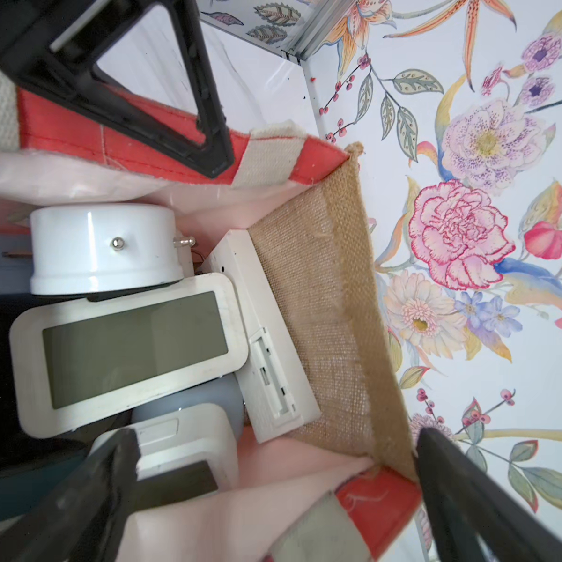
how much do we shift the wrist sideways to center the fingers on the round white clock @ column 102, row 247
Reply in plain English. 9.4 cm to the left.
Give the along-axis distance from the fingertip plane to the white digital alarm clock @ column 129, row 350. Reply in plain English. Looks like 9.4 cm.
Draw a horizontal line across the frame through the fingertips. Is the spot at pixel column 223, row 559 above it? No.
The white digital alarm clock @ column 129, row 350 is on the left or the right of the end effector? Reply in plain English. Confirmed: left.
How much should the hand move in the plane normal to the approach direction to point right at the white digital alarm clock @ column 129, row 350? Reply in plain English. Move 9.4 cm to the left and 4.4 cm down.
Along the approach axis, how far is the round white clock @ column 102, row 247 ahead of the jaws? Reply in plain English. Something like 9.1 cm.
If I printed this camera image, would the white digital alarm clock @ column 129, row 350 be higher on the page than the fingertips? Yes.
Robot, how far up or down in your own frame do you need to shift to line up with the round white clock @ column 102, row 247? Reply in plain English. Target offset 2.3 cm up.
